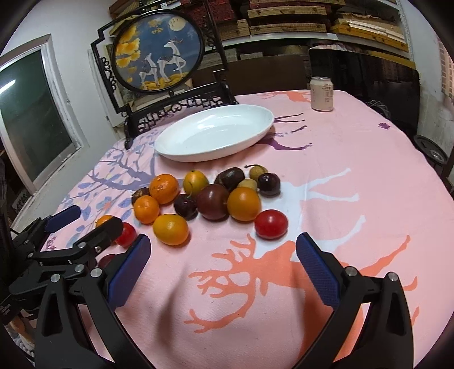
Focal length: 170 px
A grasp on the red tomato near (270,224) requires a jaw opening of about 3.3 cm.
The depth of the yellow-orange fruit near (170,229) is 17.1 cm.
